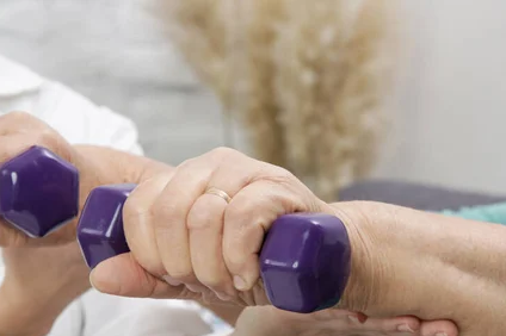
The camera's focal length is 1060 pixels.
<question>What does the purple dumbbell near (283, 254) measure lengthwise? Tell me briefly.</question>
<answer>Taking its longest dimension, the purple dumbbell near (283, 254) measures about 0.165 metres.</answer>
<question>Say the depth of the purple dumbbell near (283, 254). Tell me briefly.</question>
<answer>The purple dumbbell near (283, 254) sits 0.634 metres from the camera.</answer>
